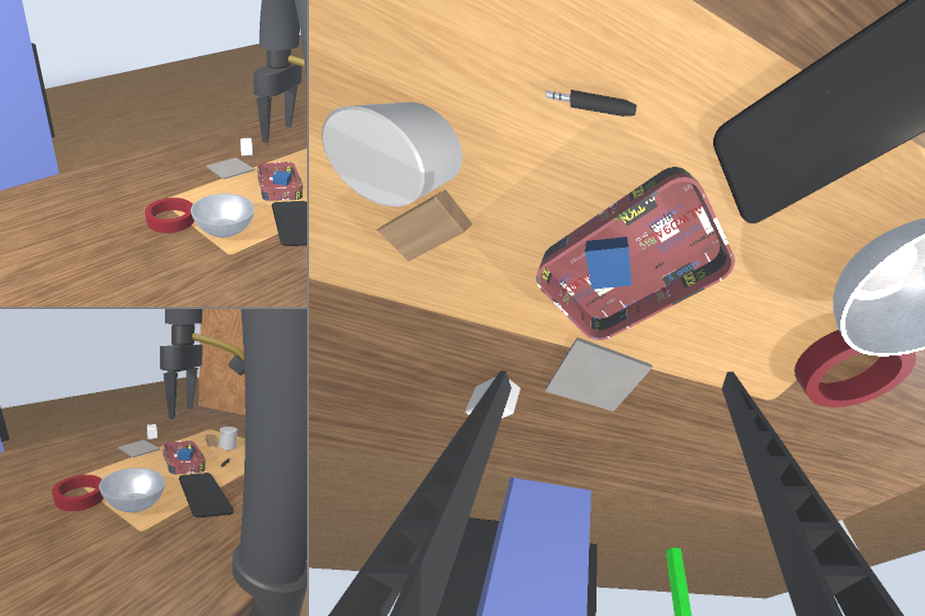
The tile located at (597,375) and the cylinder located at (391,151) sit about 9.5 in from each other.
The phone located at (861,102) and the tray located at (657,249) sit about 5.7 in from each other.
The block located at (608,262) and the plug located at (596,103) sit about 3.7 in from each other.
Point (832,330) and point (562,420) sit about 12.3 in from each other.
Point (879,412) and point (416,474) sit about 89.1 in from each other.
Point (890,22) and point (918,90) sit about 1.7 in from each other.
